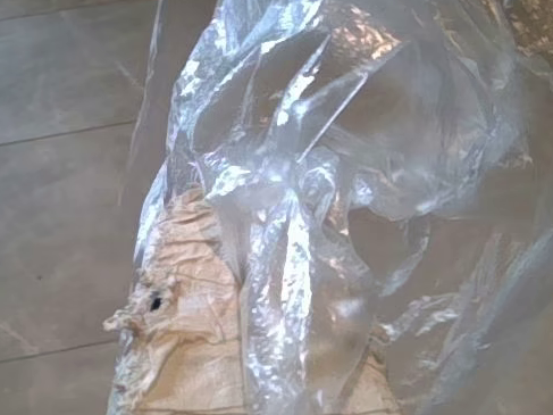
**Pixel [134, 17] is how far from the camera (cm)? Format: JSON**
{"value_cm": 137.3}

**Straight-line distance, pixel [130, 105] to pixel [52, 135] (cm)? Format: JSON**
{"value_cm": 13.2}

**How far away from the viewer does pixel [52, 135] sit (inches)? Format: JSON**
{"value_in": 44.7}

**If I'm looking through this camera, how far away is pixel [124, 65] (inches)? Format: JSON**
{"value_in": 49.9}

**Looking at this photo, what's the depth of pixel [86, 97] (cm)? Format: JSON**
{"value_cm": 120.3}

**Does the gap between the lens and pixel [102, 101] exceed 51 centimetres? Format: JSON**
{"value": true}

